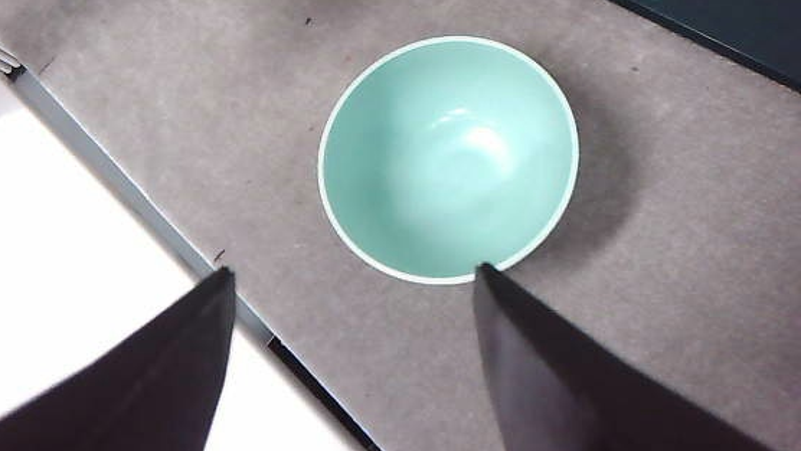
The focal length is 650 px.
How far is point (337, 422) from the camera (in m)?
0.322
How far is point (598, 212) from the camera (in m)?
0.317
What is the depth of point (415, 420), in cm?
30.9
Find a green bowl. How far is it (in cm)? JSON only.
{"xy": [448, 159], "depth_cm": 35.3}
